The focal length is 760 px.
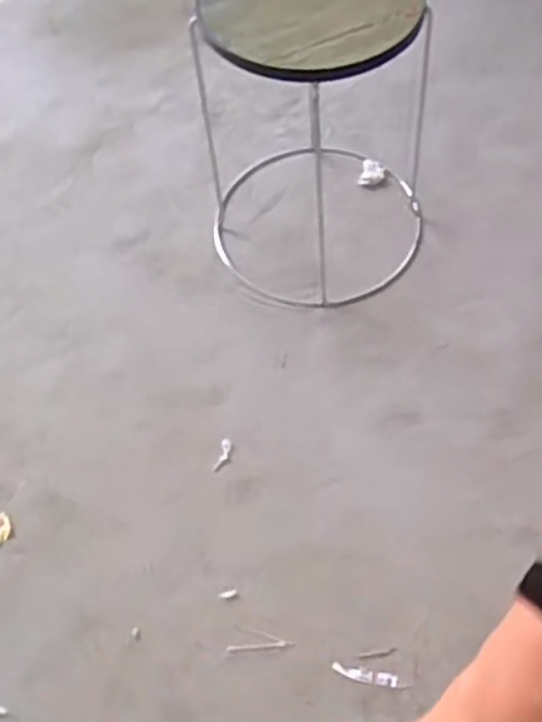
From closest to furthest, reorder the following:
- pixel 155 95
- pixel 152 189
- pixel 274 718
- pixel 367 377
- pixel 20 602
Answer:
pixel 274 718, pixel 20 602, pixel 367 377, pixel 152 189, pixel 155 95

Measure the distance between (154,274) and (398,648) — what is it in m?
0.658

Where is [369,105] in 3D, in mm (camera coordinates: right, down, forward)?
(173, -445, 1301)

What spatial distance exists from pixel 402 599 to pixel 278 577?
0.154 m

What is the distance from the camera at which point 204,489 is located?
1.028 metres

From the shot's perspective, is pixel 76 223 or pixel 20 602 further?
pixel 76 223

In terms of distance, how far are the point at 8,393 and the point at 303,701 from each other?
0.595 m

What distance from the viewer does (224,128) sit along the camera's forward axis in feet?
4.436

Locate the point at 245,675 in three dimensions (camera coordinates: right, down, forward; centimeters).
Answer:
(-2.7, 36.5, 91.6)

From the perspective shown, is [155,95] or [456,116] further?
[155,95]

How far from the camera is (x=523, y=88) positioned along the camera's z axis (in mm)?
1302

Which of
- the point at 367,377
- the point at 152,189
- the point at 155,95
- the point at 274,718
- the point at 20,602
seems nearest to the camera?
the point at 274,718

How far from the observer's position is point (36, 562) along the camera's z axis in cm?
99.7

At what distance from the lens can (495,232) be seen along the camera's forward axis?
120.2cm

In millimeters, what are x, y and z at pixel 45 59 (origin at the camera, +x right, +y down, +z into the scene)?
(-435, -588, 1495)

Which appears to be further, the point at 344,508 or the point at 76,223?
the point at 76,223

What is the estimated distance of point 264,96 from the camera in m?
1.402

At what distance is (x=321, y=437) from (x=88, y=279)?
0.480 metres

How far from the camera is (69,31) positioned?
4.957 ft

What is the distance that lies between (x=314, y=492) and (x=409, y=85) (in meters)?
0.700

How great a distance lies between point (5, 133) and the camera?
145.5cm

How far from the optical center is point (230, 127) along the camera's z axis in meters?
1.355

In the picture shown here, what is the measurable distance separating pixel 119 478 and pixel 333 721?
403mm
